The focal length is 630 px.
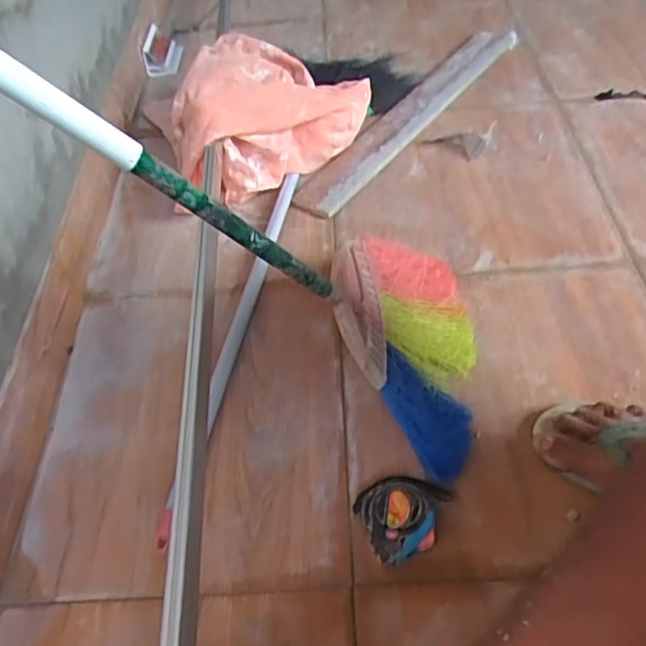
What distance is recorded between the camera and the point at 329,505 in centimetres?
63.5

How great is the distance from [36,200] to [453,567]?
62.4cm

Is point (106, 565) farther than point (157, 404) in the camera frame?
No

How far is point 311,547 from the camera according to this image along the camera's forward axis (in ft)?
2.00

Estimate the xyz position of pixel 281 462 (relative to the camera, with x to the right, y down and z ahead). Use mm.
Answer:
(-44, 150, 675)

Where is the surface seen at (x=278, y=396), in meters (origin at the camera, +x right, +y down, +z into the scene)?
(-0.052, 0.086, 0.733)

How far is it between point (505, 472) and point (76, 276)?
1.948 ft

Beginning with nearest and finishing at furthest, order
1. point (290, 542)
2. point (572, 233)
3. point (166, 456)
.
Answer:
point (290, 542) → point (166, 456) → point (572, 233)

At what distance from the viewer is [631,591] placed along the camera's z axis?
0.32 meters

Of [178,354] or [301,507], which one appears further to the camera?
[178,354]

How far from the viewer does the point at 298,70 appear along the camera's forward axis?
1.01 meters

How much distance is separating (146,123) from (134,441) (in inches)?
27.53

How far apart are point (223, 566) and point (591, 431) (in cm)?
39.2

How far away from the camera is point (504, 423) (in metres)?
0.69

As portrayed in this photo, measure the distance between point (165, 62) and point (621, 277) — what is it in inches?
39.49

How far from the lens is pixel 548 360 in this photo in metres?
0.74

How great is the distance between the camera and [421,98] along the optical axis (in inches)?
43.38

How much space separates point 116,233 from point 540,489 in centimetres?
69.9

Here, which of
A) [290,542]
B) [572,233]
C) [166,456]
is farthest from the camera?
[572,233]

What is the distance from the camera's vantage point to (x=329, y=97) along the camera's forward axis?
0.97 metres

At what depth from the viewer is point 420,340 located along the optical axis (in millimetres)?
715

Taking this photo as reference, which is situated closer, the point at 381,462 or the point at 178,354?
the point at 381,462

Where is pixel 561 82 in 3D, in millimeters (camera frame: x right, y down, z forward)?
(416, -420, 1095)
